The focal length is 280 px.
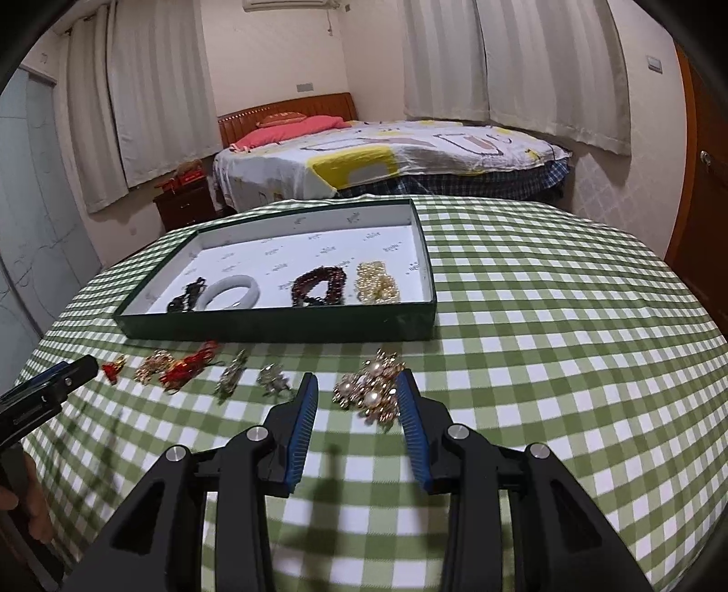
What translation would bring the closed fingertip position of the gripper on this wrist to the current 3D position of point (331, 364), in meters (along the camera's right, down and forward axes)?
(-0.018, 0.000, 0.064)

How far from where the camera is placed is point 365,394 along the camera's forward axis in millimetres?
159

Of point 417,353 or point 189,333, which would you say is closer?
point 417,353

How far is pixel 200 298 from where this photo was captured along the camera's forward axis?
0.269m

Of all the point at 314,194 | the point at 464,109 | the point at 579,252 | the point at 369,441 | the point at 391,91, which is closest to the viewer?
the point at 369,441

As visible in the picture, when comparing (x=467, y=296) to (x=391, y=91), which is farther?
(x=391, y=91)

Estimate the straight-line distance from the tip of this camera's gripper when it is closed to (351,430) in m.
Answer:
0.039

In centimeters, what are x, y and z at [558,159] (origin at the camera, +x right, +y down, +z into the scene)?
(102.1, -76.9, 96.8)

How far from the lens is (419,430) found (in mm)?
82

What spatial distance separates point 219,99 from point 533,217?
8.881ft

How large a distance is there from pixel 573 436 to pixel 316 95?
3105 millimetres

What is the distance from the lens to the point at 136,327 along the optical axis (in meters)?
0.227

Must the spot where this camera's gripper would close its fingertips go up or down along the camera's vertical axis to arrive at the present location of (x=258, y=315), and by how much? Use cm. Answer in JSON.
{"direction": "up", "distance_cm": 3.4}

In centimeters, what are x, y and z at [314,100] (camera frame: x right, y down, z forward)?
(-40.8, -209.4, 216.3)

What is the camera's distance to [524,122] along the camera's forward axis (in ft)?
3.594

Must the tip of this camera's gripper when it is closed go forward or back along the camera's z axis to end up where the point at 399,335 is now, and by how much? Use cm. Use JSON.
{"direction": "forward", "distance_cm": 6.8}

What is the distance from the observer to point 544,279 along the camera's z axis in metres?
0.234

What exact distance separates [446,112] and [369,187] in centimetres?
152.8

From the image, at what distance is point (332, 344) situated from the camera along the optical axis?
208 millimetres

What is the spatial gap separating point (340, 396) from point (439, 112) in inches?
82.92

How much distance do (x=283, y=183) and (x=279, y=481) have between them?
735mm

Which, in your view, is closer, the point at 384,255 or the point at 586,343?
the point at 586,343

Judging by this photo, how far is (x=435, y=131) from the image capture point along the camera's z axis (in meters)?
0.990

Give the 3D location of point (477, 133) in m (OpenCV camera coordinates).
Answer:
(0.549, -0.806, 0.988)

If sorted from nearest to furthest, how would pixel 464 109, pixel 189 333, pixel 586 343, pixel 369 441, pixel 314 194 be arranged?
pixel 369 441
pixel 586 343
pixel 189 333
pixel 314 194
pixel 464 109

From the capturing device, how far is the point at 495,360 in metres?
0.174

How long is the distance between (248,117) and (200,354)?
8.639 feet
